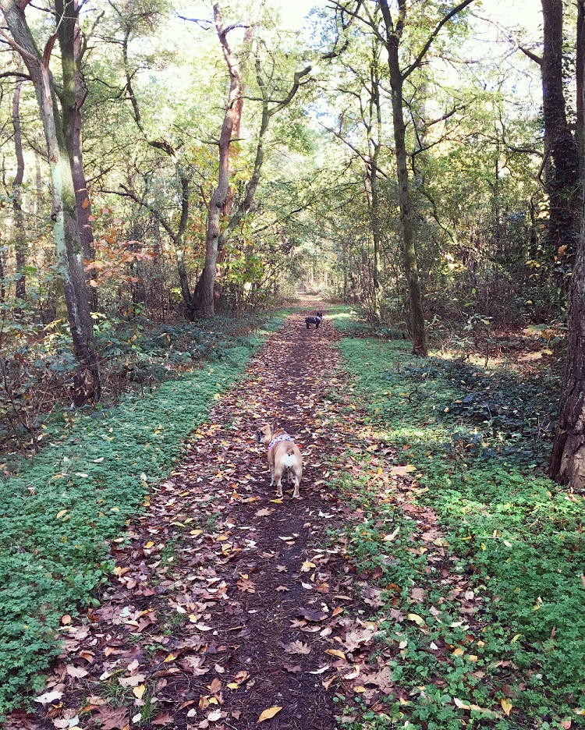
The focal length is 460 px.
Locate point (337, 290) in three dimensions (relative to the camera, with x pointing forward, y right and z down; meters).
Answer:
(38.56, 3.73, -6.19)

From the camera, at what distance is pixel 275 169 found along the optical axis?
26297 mm

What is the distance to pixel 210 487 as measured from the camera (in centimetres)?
626

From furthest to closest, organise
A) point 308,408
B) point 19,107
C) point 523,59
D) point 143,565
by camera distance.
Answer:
1. point 19,107
2. point 523,59
3. point 308,408
4. point 143,565

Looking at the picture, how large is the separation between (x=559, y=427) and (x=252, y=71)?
1665cm

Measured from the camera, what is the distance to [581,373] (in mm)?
4871

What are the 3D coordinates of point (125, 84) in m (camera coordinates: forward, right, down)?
(15.93, -5.75, -9.63)

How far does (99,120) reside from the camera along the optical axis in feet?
54.3

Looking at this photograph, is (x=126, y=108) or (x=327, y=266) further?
(x=327, y=266)

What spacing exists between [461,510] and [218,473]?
331cm

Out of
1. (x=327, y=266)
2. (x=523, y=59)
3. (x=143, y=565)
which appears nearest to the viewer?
(x=143, y=565)

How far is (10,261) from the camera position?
21828mm

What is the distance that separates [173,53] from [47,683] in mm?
18275

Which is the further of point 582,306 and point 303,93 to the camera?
point 303,93

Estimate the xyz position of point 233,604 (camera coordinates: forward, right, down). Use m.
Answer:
(4.17, -0.53, 2.16)

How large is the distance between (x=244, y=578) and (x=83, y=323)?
18.4ft

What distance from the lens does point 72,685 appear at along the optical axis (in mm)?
3305

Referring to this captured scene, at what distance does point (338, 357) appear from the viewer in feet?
46.5

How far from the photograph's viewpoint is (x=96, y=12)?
13.7m

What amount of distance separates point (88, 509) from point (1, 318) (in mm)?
3704

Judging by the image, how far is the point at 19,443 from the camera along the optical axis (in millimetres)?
6336

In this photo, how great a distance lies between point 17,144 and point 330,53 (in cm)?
1278

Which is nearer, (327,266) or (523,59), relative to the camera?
(523,59)
